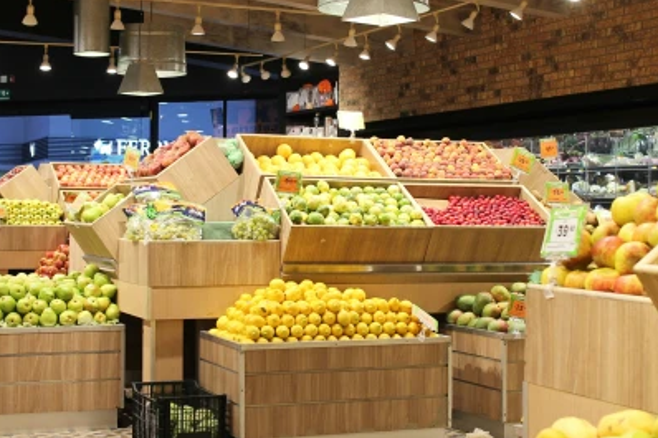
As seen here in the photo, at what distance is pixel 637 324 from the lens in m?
3.23

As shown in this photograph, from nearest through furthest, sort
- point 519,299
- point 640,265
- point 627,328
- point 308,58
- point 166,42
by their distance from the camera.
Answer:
point 640,265 < point 627,328 < point 519,299 < point 166,42 < point 308,58

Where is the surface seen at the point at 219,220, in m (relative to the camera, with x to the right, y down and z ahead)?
(-0.68, 0.01, 7.29)

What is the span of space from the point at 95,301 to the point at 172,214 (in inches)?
29.0

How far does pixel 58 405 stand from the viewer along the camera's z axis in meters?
6.46

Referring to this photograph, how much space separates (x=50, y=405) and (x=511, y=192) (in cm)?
333

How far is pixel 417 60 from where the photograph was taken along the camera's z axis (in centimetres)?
1631

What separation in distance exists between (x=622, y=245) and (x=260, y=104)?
57.0 feet

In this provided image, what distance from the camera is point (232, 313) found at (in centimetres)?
610

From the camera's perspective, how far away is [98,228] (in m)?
7.23

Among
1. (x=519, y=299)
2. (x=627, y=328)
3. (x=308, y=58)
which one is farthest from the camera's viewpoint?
(x=308, y=58)

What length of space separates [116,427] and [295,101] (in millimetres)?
13463

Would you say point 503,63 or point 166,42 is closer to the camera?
point 166,42

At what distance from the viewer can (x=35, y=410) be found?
6.41 meters

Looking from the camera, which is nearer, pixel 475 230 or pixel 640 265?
pixel 640 265

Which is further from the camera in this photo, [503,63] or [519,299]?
[503,63]

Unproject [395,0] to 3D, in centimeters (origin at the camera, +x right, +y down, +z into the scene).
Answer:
(37, -121, 658)

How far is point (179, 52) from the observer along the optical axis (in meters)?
11.9

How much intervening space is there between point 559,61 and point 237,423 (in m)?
8.71

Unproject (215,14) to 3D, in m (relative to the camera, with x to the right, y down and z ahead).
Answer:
(-1.59, -2.87, 16.55)

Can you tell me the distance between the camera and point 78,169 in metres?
11.4

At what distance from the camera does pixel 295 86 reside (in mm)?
19977

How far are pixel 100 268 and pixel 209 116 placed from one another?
1375 centimetres
